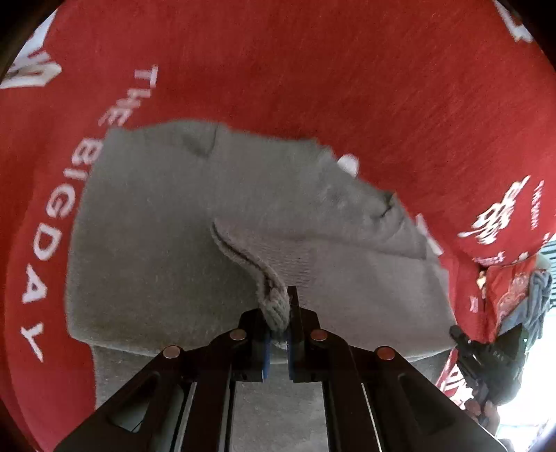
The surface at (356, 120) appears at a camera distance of 17.5 cm.
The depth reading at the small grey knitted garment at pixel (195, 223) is 13.8 cm.
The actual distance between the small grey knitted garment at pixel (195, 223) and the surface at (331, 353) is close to 11.6 cm.
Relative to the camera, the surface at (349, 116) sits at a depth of 17.2 cm.
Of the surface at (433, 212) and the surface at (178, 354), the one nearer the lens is the surface at (178, 354).
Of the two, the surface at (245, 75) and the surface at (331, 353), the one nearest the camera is the surface at (331, 353).
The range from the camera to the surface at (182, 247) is 12.9 cm.
